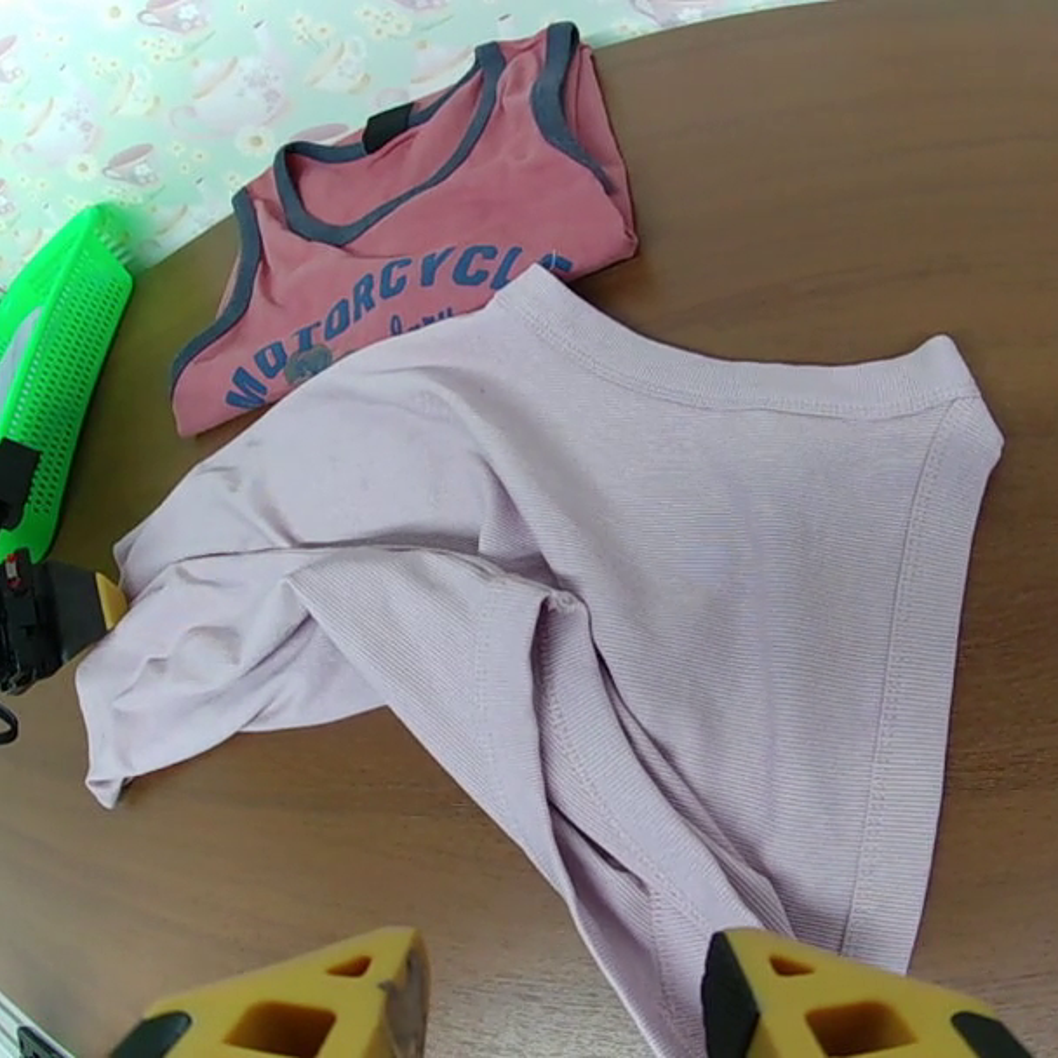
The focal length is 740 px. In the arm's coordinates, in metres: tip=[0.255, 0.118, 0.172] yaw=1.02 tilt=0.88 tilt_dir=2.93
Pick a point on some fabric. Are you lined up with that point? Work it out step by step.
Fabric: pixel (641, 578)
Spot straight below the gripper: (771, 861)
Offset right in the image ~ -0.044 m
Offset up in the image ~ 0.108 m
Image right, in the arm's axes = (cos(yaw), sin(yaw)) = (cos(1.02), sin(1.02)) = (0.523, 0.852)
Image up, in the arm's axes = (-sin(yaw), cos(yaw)) = (-0.852, 0.523)
Move = offset right * image right + offset up * image up = -0.044 * (0.523, 0.852) + 0.108 * (-0.852, 0.523) = (-0.115, 0.019) m
New position = tip + move = (0.255, 0.118) + (-0.115, 0.019) = (0.140, 0.137) m
Distance to move = sqrt((-0.115)**2 + 0.019**2) = 0.117 m
Lined up (within 0.02 m)? 0.117 >= 0.02, so no
